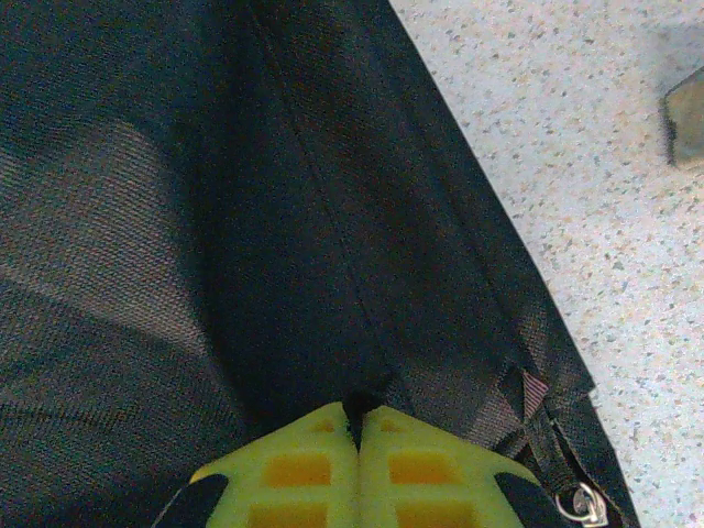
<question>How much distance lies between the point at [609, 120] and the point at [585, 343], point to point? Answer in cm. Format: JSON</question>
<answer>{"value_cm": 11.4}</answer>
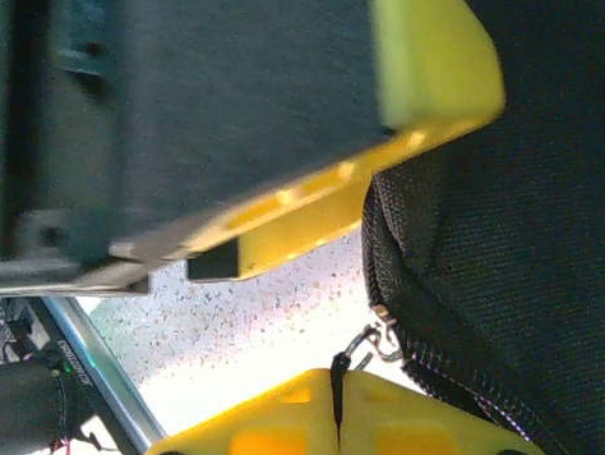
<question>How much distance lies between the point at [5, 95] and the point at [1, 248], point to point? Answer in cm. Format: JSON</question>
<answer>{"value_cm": 2.1}</answer>
